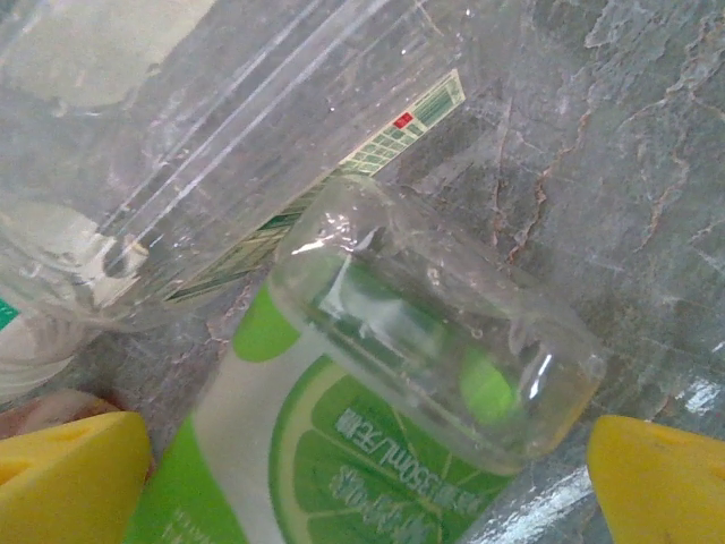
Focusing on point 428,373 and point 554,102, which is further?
point 554,102

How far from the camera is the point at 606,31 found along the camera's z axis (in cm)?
10.1

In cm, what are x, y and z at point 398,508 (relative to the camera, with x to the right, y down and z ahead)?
(0.5, 3.7, 6.8)

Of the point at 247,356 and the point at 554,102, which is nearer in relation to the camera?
the point at 247,356

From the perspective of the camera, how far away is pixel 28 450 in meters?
0.07

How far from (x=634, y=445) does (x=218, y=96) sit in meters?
0.09

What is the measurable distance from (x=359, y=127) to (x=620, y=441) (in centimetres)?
7.5

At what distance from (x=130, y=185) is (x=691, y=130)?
11.7 cm

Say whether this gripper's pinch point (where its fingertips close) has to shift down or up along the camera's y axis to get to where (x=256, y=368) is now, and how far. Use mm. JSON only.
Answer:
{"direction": "up", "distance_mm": 18}

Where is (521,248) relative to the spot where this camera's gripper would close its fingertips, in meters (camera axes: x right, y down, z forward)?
(0.039, -0.040, 0.019)

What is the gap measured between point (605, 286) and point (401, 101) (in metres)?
0.07

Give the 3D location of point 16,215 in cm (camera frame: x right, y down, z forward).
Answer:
(-6.6, -1.0, 8.3)

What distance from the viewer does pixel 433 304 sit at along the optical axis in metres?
0.07

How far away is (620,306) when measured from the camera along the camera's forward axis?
10.8 cm

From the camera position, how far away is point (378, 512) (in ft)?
0.22

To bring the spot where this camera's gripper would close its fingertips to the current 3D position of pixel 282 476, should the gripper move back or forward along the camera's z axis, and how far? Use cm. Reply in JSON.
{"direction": "back", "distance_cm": 2.2}

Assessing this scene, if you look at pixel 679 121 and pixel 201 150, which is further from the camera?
pixel 679 121

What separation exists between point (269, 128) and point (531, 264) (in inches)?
2.96

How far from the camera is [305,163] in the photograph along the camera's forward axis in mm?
74

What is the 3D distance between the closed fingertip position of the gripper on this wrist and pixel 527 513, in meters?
0.06

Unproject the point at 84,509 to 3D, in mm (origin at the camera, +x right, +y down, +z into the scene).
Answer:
(-48, 41, 75)

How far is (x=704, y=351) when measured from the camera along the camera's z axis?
104mm

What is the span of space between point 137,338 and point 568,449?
0.441 feet

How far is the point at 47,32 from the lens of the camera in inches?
3.02

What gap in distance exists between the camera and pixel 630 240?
0.10 meters
